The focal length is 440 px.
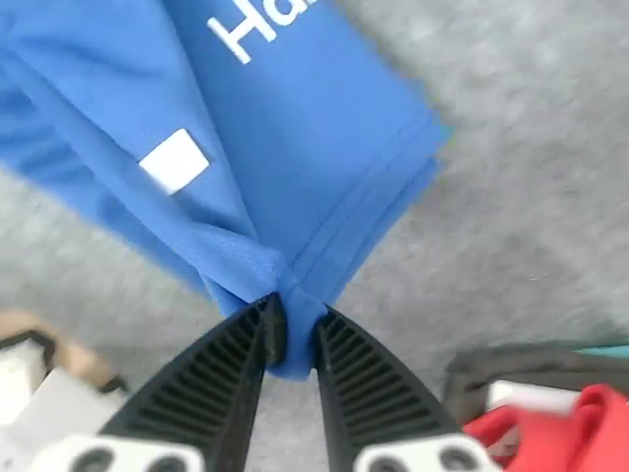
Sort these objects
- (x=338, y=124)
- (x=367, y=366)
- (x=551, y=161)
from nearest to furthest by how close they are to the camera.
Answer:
(x=367, y=366), (x=338, y=124), (x=551, y=161)

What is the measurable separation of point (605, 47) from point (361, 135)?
121mm

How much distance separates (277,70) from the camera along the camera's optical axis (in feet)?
0.606

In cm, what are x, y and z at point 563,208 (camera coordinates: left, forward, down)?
(-12.3, 22.9, -1.4)

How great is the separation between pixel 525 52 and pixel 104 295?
0.239m

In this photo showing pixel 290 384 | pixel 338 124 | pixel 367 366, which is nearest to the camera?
pixel 367 366

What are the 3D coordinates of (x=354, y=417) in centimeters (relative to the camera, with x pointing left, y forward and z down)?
(-0.6, 8.6, 3.5)

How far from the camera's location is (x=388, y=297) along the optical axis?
246mm

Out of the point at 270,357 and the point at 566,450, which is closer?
the point at 270,357

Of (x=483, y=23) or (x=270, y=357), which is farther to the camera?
(x=483, y=23)

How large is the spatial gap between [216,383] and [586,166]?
21.0 centimetres

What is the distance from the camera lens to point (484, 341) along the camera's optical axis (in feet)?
0.854

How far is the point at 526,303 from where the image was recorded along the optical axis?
250mm

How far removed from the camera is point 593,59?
203mm

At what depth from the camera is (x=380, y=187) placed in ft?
0.631

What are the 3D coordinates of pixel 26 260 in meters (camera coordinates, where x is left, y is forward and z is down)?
(0.153, 0.228, 0.012)

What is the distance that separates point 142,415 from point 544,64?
21.2 cm

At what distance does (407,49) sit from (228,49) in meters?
0.078

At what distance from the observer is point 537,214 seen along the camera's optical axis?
0.753ft

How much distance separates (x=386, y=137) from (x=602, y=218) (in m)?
0.130

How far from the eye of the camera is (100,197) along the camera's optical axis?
0.186 meters

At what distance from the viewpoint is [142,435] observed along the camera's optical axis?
79mm

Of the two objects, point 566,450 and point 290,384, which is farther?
point 290,384
